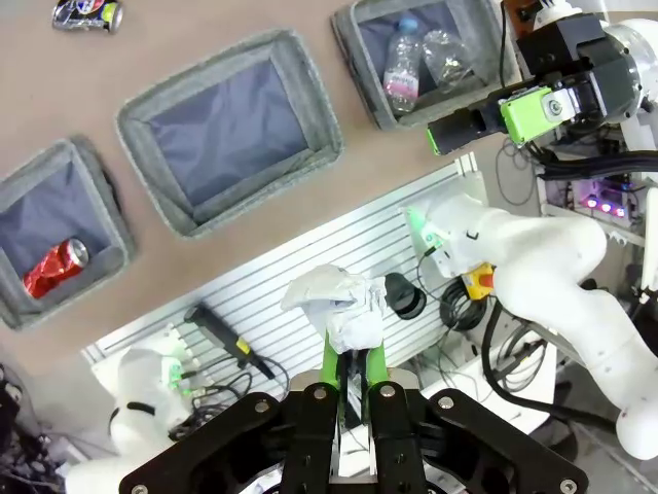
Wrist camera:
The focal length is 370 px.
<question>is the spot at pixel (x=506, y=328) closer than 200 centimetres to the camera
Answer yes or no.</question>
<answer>yes</answer>
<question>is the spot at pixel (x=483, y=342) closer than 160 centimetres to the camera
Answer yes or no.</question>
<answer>yes</answer>
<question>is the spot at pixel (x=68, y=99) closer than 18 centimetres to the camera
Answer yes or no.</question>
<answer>no</answer>
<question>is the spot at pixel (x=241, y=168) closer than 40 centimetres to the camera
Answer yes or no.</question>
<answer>no</answer>
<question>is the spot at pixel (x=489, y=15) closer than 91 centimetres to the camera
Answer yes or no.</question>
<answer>yes</answer>
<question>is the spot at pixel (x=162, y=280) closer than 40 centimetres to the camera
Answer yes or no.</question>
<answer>no</answer>
